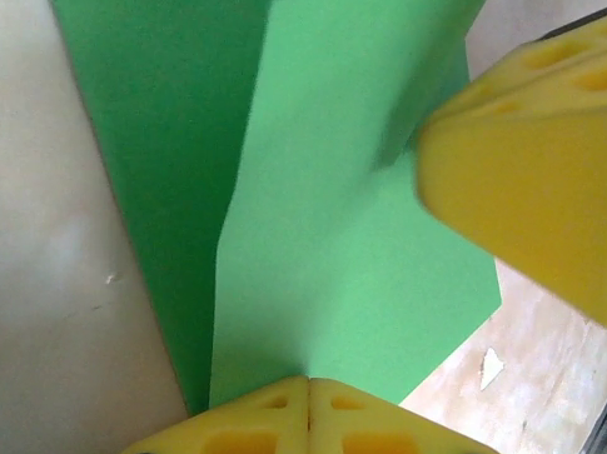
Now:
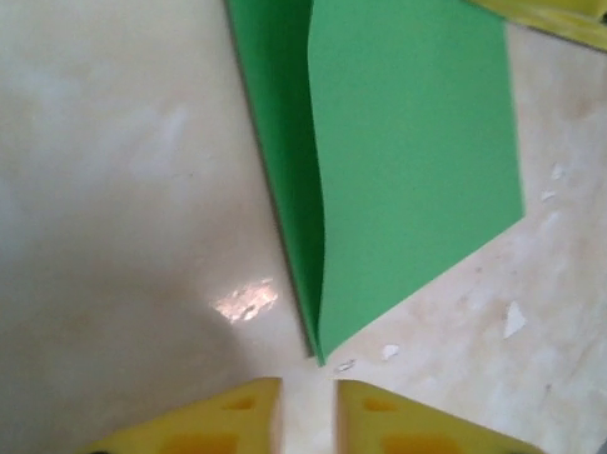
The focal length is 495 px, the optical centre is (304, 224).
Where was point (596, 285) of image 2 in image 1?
[569, 309]
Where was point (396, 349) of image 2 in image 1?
hidden
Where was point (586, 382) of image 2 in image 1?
[560, 406]
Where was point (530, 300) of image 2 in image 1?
[506, 343]
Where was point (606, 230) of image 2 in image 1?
hidden
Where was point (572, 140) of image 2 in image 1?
hidden
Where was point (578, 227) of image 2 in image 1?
hidden
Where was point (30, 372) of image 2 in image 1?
out of view
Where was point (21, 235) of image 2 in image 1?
out of view
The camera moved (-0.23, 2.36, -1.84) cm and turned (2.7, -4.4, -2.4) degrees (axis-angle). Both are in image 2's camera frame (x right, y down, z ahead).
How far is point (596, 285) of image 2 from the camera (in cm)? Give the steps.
In image 1: (569, 309)
Lens distortion: small
With the camera's turn undone = (569, 309) rotated by (-2.7, 4.4, 2.4) degrees = (619, 350)
Parallax in y = 350 - 285 = 65 px
Pixels from centre = 350 - 224 = 126 px
Depth = (focal length · move down - pixels from centre · move ahead) / parallax = (495 · 2.36 - 126 · (-1.84)) / 65 = (1168.2 - (-231.84)) / 65 = 1400.04 / 65 = 21.5 cm
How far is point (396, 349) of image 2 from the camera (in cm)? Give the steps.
In image 1: hidden, so can't triangulate
Depth by eye ≈ 13.1 cm
